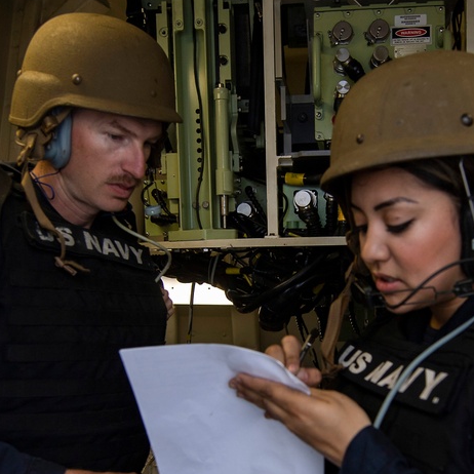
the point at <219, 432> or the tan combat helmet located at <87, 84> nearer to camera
The point at <219, 432>
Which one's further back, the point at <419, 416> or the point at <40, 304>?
The point at <40, 304>
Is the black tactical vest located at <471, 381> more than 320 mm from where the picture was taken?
Yep
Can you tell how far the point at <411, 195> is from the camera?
Roughly 860 mm
